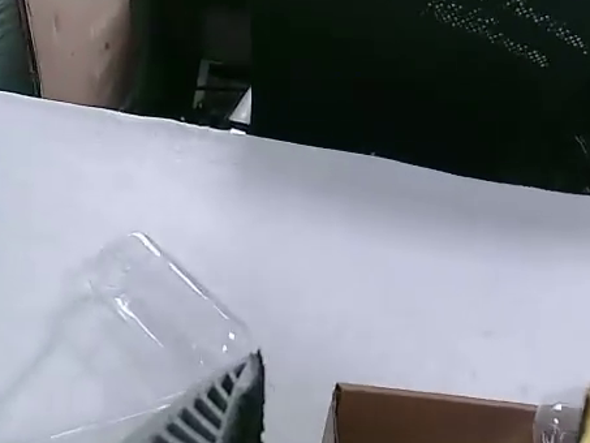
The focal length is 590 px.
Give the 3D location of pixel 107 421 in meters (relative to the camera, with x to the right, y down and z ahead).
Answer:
(-0.082, 0.087, 0.256)

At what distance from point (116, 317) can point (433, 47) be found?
1.141ft

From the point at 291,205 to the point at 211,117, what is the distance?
118.3 centimetres

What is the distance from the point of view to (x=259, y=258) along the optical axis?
1.171ft

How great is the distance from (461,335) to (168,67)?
1295mm

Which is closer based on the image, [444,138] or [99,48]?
[444,138]

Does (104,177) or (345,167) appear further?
(345,167)

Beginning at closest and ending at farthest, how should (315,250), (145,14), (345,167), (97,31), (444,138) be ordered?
(315,250), (345,167), (444,138), (97,31), (145,14)

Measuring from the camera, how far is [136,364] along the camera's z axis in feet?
0.929

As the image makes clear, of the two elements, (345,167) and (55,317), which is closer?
(55,317)

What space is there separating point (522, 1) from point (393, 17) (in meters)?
0.100

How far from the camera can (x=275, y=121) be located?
0.602 metres

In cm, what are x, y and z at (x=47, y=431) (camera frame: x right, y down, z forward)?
(-10.5, 8.9, 24.9)

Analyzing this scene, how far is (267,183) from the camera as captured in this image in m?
0.422

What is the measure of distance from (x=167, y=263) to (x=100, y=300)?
44 millimetres

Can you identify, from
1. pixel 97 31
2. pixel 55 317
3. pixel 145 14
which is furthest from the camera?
pixel 145 14

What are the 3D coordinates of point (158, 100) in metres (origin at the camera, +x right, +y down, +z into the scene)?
(-0.325, -0.286, 1.425)

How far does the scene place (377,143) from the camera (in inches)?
23.08

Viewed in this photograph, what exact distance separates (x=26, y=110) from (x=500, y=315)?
0.365 meters

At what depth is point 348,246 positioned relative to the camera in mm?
379

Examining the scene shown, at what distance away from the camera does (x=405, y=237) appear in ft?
1.300

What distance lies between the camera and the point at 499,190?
0.466m

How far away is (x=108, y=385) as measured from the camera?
10.70 inches
